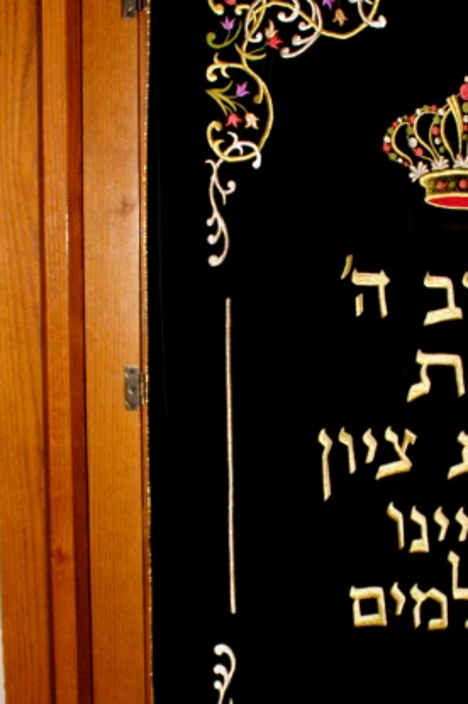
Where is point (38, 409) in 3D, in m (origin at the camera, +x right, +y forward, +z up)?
(-0.38, 1.27, -0.11)

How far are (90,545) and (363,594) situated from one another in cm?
58

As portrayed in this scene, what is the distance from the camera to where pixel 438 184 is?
1204 mm

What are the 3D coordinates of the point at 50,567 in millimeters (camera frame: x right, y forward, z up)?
(-371, 1315, -438)

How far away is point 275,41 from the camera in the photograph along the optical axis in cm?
122

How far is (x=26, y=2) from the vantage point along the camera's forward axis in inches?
48.6

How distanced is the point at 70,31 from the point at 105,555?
1.06 m

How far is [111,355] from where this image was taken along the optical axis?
1.33 m

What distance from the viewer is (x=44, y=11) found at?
4.04 feet

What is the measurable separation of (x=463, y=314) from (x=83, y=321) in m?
0.78

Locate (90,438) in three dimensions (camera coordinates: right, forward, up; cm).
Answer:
(-30, 135, -18)

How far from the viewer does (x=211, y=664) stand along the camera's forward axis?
51.7 inches

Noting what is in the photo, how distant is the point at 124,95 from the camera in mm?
1286

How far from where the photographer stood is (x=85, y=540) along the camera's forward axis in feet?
4.42

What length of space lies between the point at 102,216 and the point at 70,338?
0.26 metres

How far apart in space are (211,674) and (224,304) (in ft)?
2.50

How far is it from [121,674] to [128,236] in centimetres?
92

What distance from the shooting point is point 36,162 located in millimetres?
1244
